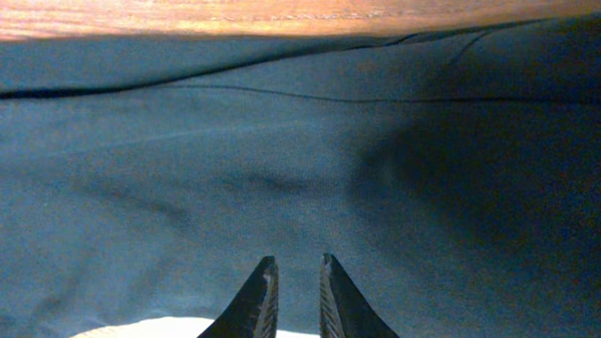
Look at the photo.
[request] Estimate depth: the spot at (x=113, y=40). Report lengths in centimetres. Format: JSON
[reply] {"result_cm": 17.8}
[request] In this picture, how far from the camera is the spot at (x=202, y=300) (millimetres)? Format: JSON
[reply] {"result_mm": 163}
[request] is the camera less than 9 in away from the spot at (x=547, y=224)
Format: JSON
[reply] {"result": true}
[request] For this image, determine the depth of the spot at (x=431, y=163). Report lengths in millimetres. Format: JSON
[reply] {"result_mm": 131}
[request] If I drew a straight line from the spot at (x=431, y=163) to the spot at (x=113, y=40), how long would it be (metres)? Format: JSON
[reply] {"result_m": 0.188}
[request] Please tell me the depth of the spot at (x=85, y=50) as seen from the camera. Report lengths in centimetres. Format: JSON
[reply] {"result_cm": 18.3}
